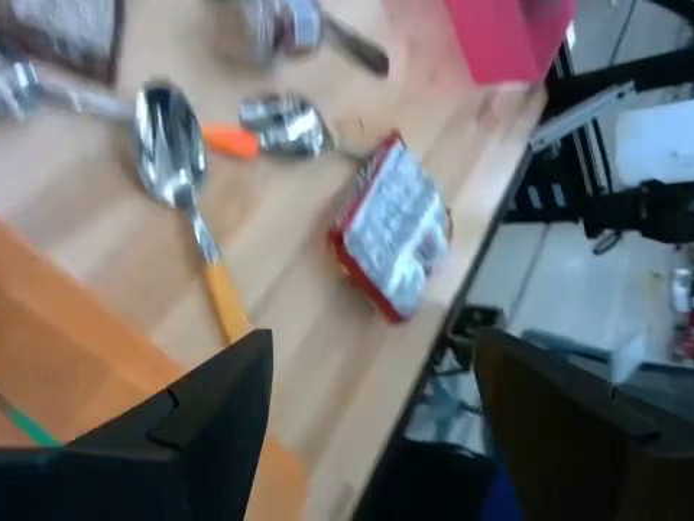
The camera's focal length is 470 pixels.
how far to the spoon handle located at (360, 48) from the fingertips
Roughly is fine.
approx 13 in
